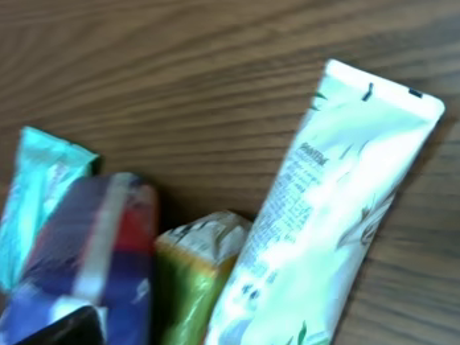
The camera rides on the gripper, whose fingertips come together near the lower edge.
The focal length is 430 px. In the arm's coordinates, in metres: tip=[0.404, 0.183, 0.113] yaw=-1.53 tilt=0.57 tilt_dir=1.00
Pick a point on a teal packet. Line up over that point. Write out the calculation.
Teal packet: pixel (53, 161)
Going straight down, the gripper lands at: (411, 224)
Gap right in the image ~ -0.244 m
Gap up in the image ~ 0.018 m
Image right, in the arm's axes = (cos(yaw), sin(yaw)) = (cos(-1.53), sin(-1.53)) = (0.041, -0.999)
Image up, in the arm's axes = (-sin(yaw), cos(yaw)) = (0.999, 0.041)
Move = gap right * image right + gap up * image up = -0.244 * (0.041, -0.999) + 0.018 * (0.999, 0.041) = (0.008, 0.244) m
Target = tip + move = (0.404, 0.183) + (0.008, 0.244) = (0.412, 0.427) m
Distance to move = sqrt(0.008**2 + 0.244**2) = 0.244 m
Lined up before the move (within 0.02 m)? 0.244 >= 0.02, so no
